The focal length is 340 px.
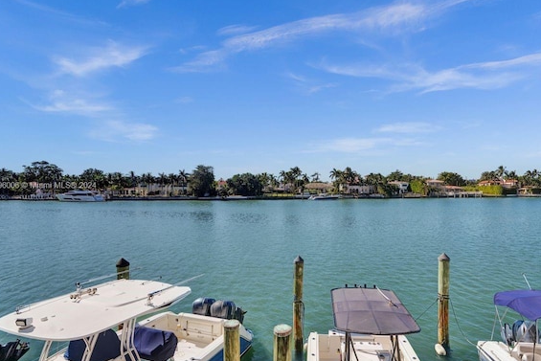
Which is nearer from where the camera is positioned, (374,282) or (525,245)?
(374,282)

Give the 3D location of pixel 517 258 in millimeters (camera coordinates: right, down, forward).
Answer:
(18751, 5912, 24989)

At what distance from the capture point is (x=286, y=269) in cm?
2277

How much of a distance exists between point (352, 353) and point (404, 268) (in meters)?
15.3

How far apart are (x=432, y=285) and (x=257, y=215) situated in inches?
2056

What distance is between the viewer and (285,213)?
7785 centimetres

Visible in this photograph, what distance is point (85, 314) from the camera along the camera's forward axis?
701 cm

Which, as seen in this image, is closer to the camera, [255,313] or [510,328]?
[510,328]

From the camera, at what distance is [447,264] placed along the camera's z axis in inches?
430

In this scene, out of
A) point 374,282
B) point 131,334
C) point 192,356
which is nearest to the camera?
point 131,334

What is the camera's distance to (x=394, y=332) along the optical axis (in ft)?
21.8

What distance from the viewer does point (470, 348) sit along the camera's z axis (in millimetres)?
11222

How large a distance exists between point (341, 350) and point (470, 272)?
52.6ft

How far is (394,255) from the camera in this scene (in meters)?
26.6

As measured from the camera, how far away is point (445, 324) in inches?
432

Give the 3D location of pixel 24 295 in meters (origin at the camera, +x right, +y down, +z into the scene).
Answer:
(-12.84, 6.04, 18.29)

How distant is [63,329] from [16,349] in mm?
4792

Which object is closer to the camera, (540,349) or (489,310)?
(540,349)

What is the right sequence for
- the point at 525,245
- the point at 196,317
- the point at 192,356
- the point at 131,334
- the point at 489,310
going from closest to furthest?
the point at 131,334 < the point at 192,356 < the point at 196,317 < the point at 489,310 < the point at 525,245

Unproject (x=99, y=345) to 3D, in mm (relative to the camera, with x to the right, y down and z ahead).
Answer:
(-3439, 3326, 6954)

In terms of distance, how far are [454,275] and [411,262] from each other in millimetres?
3912

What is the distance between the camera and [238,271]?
22.5 meters

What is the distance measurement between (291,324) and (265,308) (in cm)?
183
